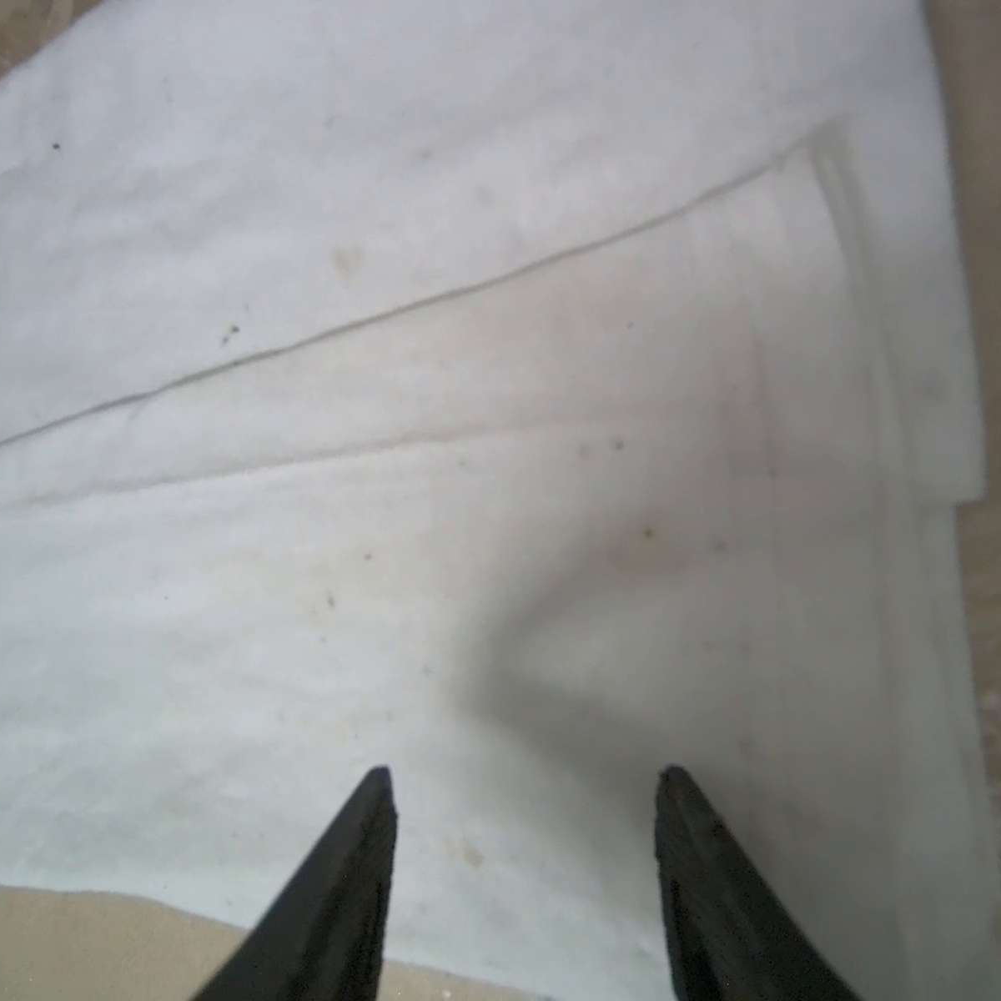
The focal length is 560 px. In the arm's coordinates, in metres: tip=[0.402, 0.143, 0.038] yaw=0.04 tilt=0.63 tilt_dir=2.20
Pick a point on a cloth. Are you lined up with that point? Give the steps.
Cloth: at (365, 384)
Spot straight below the gripper: (556, 769)
Gap right in the image: about -0.041 m
Gap up in the image: about 0.075 m
Image right, in the arm's axes = (cos(yaw), sin(yaw)) = (cos(0.04), sin(0.04)) = (0.999, 0.040)
Image up, in the arm's axes = (-sin(yaw), cos(yaw)) = (-0.040, 0.999)
Move = gap right * image right + gap up * image up = -0.041 * (0.999, 0.040) + 0.075 * (-0.040, 0.999) = (-0.044, 0.073) m
Target = tip + move = (0.402, 0.143) + (-0.044, 0.073) = (0.358, 0.216) m
Length of the move = sqrt((-0.044)^2 + 0.073^2) = 0.085 m
Lined up (within 0.02 m)? 0.085 >= 0.02, so no
